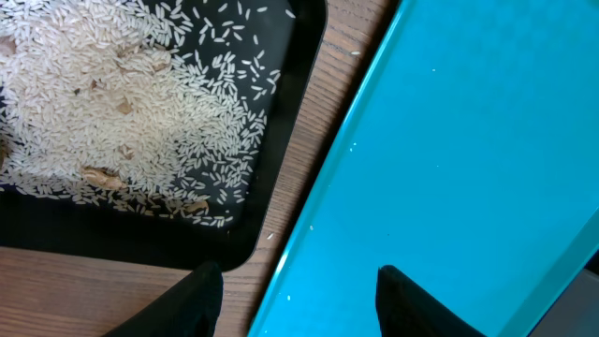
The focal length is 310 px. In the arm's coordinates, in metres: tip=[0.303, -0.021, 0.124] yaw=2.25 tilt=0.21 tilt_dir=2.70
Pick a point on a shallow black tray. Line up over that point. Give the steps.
Shallow black tray: pixel (47, 225)
Spot straight below the gripper: (268, 164)
Offset right in the picture ~ -0.140 m
Offset up in the picture ~ -0.037 m
Picture right, in the arm's axes = (cos(yaw), sin(yaw)) = (cos(2.25), sin(2.25)) = (-0.628, 0.778)
Picture up, in the arm's axes = (-sin(yaw), cos(yaw)) = (-0.778, -0.628)
Move = offset right * picture right + offset up * picture up = -0.140 * (-0.628, 0.778) + (-0.037) * (-0.778, -0.628) = (0.117, -0.086) m
New position = tip + move = (0.303, -0.021) + (0.117, -0.086) = (0.420, -0.107) m
Distance to move = sqrt(0.117**2 + (-0.086)**2) = 0.145 m
Lined up before the move (within 0.02 m)? 0.145 >= 0.02, so no
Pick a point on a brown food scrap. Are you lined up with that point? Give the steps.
Brown food scrap: pixel (107, 182)
Spot straight below the gripper: (268, 164)
Offset right in the picture ~ -0.105 m
Offset up in the picture ~ -0.015 m
Picture right, in the arm's axes = (cos(yaw), sin(yaw)) = (cos(2.25), sin(2.25)) = (-0.628, 0.778)
Picture up, in the arm's axes = (-sin(yaw), cos(yaw)) = (-0.778, -0.628)
Move = offset right * picture right + offset up * picture up = -0.105 * (-0.628, 0.778) + (-0.015) * (-0.778, -0.628) = (0.078, -0.072) m
New position = tip + move = (0.303, -0.021) + (0.078, -0.072) = (0.381, -0.093) m
Distance to move = sqrt(0.078**2 + (-0.072)**2) = 0.106 m
Lined up (within 0.02 m)? 0.106 >= 0.02, so no
